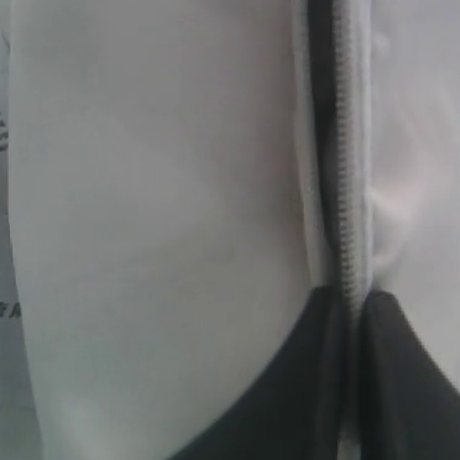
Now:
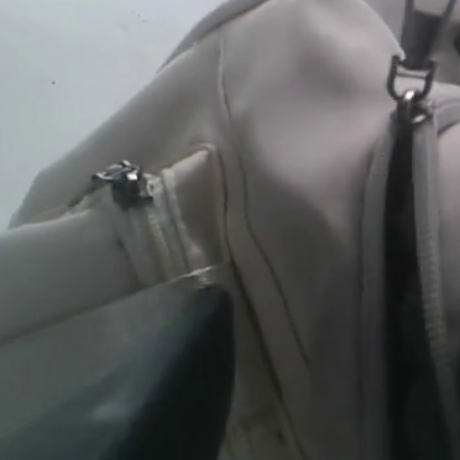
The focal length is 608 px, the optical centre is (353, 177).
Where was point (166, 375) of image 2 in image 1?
on the gripper
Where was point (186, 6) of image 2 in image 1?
out of view
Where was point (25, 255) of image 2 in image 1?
out of view
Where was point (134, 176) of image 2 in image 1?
out of view
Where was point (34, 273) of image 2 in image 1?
out of view
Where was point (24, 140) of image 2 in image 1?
out of view
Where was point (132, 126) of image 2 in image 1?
out of view
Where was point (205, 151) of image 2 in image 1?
out of view
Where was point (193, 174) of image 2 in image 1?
out of view
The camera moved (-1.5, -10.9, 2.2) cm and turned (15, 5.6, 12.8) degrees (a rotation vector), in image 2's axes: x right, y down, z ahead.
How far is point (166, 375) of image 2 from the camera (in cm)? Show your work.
Same point in image 1: it moves with the camera, so can't triangulate
Estimated depth ≈ 8.3 cm
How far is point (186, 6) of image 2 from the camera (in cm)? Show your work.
Same point in image 1: out of view, so can't triangulate
Estimated depth ≈ 41.1 cm
